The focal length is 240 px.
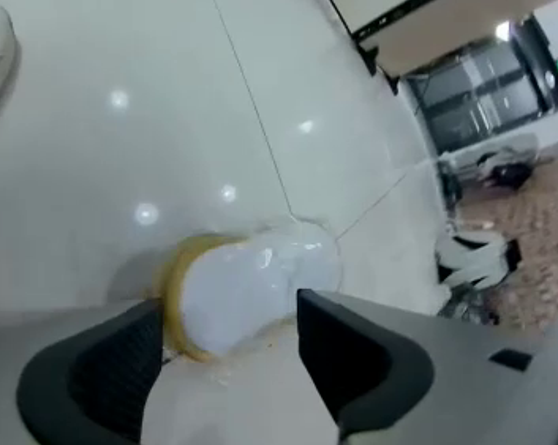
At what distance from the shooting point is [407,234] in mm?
830

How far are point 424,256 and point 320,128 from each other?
86.9cm

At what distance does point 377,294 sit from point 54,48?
68.7 centimetres

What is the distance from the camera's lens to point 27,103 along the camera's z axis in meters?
0.108

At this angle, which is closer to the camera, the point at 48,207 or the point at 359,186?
the point at 48,207

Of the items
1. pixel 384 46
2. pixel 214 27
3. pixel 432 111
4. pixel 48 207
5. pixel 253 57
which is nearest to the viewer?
pixel 48 207

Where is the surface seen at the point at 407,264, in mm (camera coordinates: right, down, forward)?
(422, 145, 775)

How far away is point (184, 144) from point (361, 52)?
1266 millimetres

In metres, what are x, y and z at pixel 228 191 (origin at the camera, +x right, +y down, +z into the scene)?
(-0.056, -0.034, 0.260)

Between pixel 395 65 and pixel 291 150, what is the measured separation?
60.28 inches

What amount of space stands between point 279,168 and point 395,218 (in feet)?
1.832

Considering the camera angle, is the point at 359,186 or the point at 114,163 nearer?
the point at 114,163

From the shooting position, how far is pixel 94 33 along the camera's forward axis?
148 millimetres

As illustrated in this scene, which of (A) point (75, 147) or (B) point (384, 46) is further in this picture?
(B) point (384, 46)

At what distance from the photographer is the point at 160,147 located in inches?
7.94

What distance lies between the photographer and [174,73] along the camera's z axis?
0.222 metres

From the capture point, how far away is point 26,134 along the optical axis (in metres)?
0.109

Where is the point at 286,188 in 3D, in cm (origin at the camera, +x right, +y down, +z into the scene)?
(1.2, -4.8, 34.1)

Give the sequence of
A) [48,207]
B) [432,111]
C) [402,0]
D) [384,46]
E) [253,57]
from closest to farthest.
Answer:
[48,207] → [253,57] → [402,0] → [384,46] → [432,111]

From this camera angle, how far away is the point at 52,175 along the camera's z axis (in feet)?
0.418

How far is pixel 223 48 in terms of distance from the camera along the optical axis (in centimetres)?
29.0

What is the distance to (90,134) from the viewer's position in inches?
5.95

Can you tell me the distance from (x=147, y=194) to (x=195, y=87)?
0.494ft
